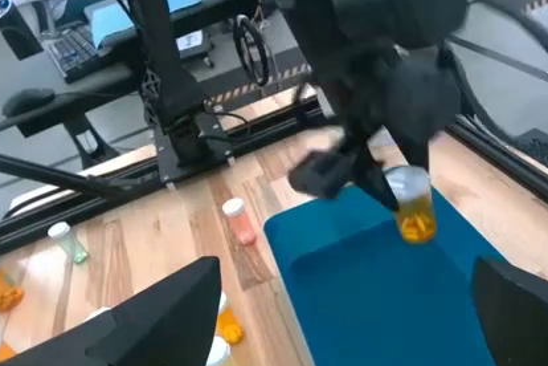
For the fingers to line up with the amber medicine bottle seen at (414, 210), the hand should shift 9.6 cm right.
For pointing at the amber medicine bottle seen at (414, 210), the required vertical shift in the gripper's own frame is down.
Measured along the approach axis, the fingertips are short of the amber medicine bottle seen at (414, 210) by 28.4 cm.
